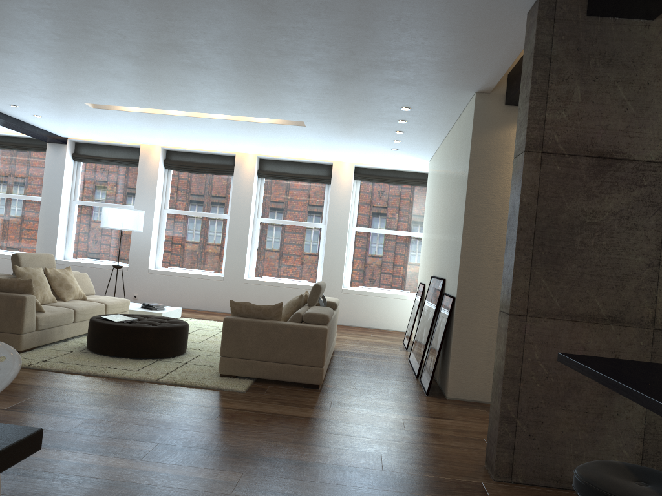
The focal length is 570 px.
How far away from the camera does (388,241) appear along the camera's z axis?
10.9 meters

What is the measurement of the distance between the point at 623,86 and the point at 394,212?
7491 millimetres

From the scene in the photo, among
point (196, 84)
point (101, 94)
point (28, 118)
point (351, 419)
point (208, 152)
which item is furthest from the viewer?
point (208, 152)

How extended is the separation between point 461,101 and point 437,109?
1.45ft

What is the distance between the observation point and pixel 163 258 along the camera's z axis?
1117cm

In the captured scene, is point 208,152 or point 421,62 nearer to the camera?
point 421,62

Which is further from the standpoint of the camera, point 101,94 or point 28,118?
point 28,118

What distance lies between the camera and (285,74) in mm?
5618

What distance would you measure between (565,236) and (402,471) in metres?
1.75

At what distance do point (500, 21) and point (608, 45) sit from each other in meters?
0.77

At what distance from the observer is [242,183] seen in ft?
35.3

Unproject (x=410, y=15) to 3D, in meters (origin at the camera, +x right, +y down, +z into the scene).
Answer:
(0.56, -1.62, 3.99)

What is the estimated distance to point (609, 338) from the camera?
347 centimetres

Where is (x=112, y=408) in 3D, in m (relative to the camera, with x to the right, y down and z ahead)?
(-1.60, 1.18, 4.21)

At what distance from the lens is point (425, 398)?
215 inches

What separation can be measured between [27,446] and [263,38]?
393 cm

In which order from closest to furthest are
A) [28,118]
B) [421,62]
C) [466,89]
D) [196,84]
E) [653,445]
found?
[653,445] < [421,62] < [466,89] < [196,84] < [28,118]

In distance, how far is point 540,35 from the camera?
3531 mm

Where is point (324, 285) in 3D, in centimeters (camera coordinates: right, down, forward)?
(-8, 44, 684)

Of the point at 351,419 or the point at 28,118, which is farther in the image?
the point at 28,118

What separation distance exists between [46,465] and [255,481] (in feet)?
3.67

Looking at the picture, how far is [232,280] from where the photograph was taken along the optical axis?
35.3 ft

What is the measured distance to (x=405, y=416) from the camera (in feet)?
15.7
